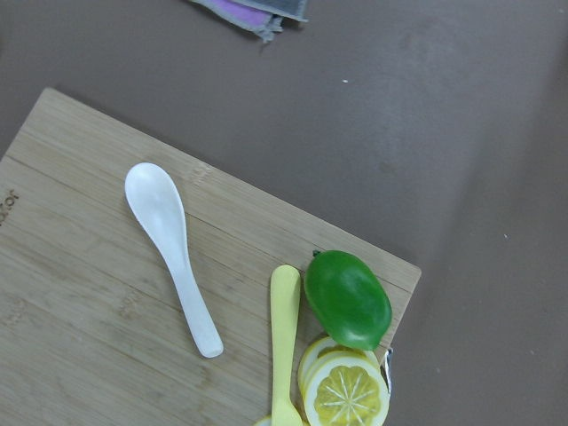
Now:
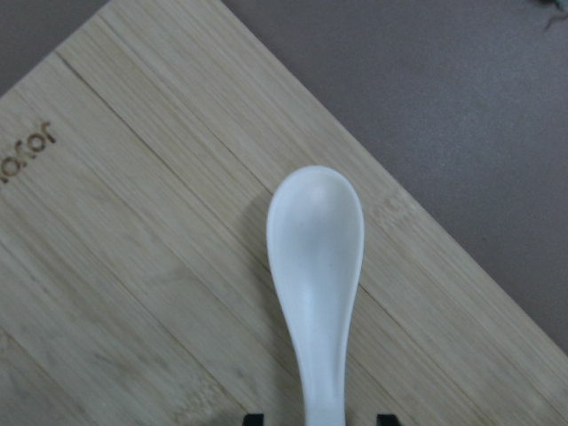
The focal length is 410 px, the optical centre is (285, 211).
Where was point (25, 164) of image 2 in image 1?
[7, 214]
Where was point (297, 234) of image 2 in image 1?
[148, 200]
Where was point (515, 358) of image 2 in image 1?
[286, 226]
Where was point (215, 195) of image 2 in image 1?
[105, 197]
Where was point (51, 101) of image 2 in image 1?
[10, 179]
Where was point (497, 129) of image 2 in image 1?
[249, 114]
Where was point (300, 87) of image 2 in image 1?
[132, 129]
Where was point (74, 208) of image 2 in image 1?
[37, 226]
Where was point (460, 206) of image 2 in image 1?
[242, 160]
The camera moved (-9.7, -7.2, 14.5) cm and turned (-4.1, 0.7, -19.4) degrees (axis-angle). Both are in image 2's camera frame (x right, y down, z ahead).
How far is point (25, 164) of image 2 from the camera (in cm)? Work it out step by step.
Match in image 1: (7, 214)
Lens distortion: small
Without the rotation = (7, 214) rotated by (4.1, -0.7, 19.4) degrees = (17, 90)
Disparity in y = 90 - 164 = -74 px
Pixels from centre = 90 - 211 = -121 px
Depth = (focal length × move down - pixels from centre × move ahead) / disparity = (410 × (-7.2) - (-121) × 14.5) / (-74) = (-2952 - (-1754.5)) / (-74) = -1197.5 / (-74) = 16.2 cm
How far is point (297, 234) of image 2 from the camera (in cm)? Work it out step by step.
Match in image 1: (148, 200)
Lens distortion: small
Without the rotation = (148, 200) rotated by (4.1, -0.7, 19.4) degrees = (158, 125)
Disparity in x = 158 - 297 = -139 px
Pixels from centre = 158 - 285 = -127 px
Depth = (focal length × move right - pixels from centre × move ahead) / disparity = (410 × (-9.7) - (-127) × 14.5) / (-139) = (-3977 - (-1841.5)) / (-139) = -2135.5 / (-139) = 15.4 cm
